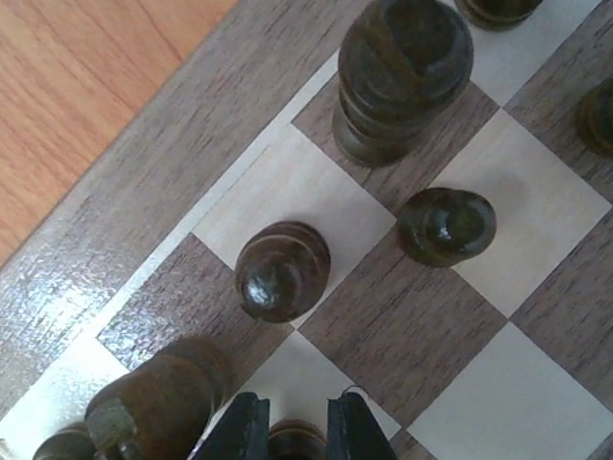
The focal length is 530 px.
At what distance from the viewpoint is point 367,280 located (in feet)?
0.355

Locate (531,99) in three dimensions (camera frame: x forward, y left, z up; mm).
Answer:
(107, -45, 26)

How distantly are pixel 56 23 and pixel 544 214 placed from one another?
0.419ft

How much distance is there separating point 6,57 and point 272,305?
11.6 centimetres

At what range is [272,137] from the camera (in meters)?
0.110

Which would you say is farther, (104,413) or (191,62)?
(191,62)

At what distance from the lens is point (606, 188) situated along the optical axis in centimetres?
10.6

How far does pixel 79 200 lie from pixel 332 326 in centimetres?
6.0

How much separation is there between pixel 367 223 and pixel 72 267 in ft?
0.207

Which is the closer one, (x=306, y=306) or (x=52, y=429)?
(x=306, y=306)

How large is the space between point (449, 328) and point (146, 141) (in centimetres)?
7.4

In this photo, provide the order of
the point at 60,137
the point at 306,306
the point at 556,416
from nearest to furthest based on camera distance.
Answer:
1. the point at 306,306
2. the point at 556,416
3. the point at 60,137

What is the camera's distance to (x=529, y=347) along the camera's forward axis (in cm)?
10.6

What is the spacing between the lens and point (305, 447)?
0.097 meters

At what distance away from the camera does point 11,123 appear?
137mm

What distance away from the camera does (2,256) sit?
0.450 ft

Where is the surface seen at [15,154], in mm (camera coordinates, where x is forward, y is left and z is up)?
(137, 77, 20)

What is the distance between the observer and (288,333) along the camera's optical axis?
4.29 inches

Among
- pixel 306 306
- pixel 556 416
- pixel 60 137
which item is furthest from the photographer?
pixel 60 137

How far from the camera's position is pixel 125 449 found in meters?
0.073

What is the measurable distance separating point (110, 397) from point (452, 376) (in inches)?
2.60

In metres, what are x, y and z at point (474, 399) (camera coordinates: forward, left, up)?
(0.107, -0.034, -0.034)
